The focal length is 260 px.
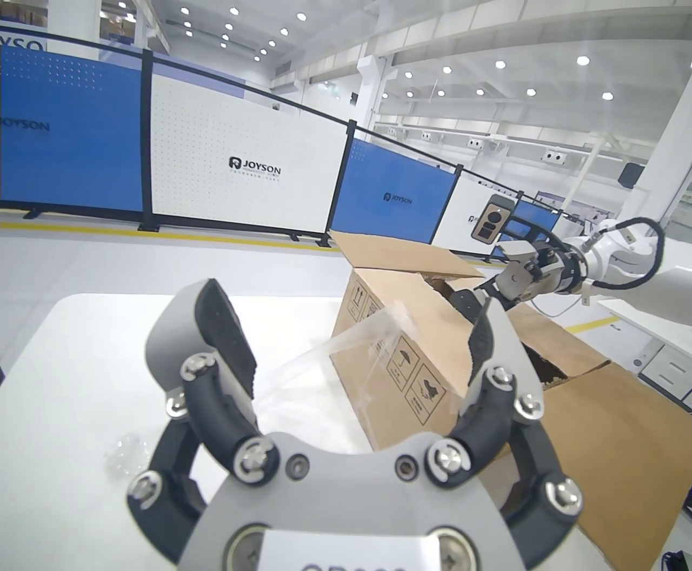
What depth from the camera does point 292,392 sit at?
34.8 centimetres

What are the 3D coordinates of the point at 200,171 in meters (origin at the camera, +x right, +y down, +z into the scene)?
(-1.168, -0.874, 1.919)

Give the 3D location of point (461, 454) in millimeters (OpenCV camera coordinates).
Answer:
(26, 41, 61)

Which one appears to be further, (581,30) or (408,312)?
(581,30)

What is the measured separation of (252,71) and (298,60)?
50.29 inches

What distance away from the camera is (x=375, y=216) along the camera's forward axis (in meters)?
2.850

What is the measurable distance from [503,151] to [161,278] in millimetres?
7475

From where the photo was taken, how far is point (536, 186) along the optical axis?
19.573 feet

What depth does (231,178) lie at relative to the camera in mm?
2043

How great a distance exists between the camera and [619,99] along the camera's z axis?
4747 mm

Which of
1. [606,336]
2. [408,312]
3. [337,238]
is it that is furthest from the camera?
[606,336]

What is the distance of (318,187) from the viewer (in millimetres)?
2397

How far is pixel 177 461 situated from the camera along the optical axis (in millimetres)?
67

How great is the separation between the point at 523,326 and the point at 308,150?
7.449ft

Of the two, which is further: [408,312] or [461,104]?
[461,104]

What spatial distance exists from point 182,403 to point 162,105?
2306 millimetres

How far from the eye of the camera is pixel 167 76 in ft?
5.092

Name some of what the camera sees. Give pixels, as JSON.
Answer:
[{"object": "clear plastic bag", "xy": [325, 357]}]
